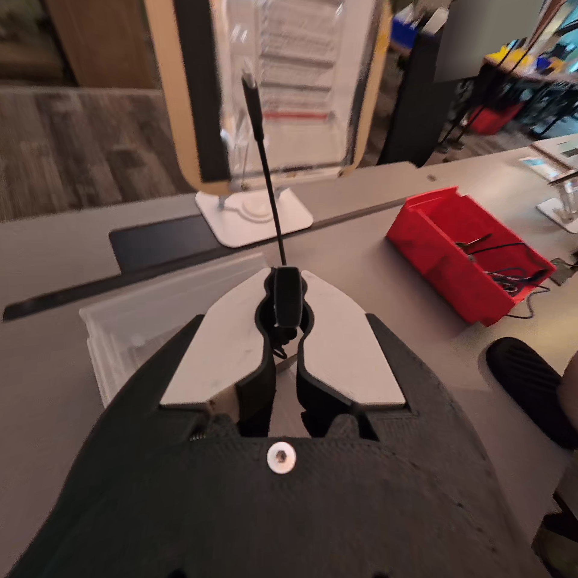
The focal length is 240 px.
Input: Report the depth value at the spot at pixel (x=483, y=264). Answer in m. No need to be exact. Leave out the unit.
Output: 0.61
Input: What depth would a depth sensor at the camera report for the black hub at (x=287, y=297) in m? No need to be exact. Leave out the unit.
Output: 0.09
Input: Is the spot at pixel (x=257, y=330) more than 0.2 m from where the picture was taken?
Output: no
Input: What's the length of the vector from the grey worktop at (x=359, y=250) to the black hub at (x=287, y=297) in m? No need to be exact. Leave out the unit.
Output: 0.49
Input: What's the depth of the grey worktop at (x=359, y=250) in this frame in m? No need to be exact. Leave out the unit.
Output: 0.55
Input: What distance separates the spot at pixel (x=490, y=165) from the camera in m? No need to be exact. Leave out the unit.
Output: 1.13
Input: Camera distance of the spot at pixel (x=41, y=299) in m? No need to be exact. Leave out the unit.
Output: 0.33
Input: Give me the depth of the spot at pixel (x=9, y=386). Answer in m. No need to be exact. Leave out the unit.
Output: 0.28
